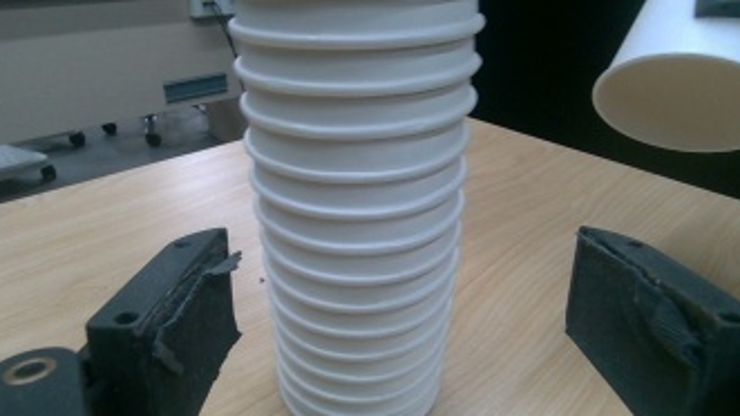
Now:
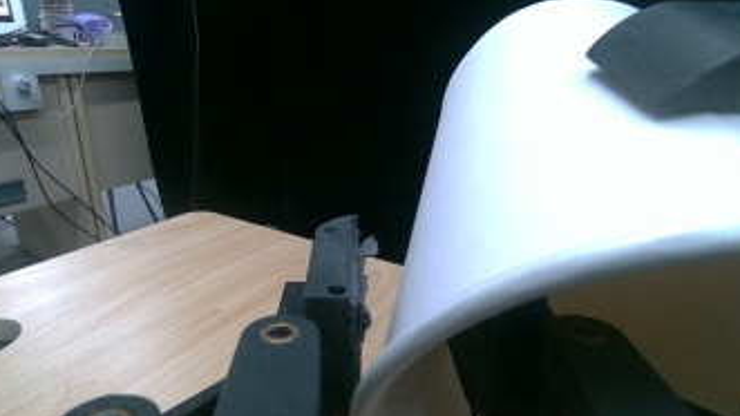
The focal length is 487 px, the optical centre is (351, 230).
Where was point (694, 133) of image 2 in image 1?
[715, 38]
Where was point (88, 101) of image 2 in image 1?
hidden
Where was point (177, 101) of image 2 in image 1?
hidden
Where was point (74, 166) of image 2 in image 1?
hidden
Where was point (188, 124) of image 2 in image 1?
hidden
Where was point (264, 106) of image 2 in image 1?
hidden
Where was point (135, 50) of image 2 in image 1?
out of view
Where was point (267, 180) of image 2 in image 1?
hidden
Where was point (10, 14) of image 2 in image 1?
out of view
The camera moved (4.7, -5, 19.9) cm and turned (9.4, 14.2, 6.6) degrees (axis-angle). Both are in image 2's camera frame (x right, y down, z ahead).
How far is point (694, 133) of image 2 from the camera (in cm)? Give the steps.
In image 1: (715, 38)
Lens distortion: small
With the camera's turn undone = (715, 38) rotated by (-9.4, -14.2, -6.6) degrees = (526, 116)
Parallax in x = 526 − 694 = -168 px
Pixels from centre = 526 − 351 = 175 px
Depth = (focal length × move right − pixels from centre × move ahead) / parallax = (487 × 4.7 − 175 × 19.9) / (-168) = (2288.9 − 3482.5) / (-168) = -1193.6 / (-168) = 7.1 cm
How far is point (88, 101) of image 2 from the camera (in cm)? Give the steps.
In image 1: hidden, so can't triangulate
Estimated depth ≈ 138.5 cm
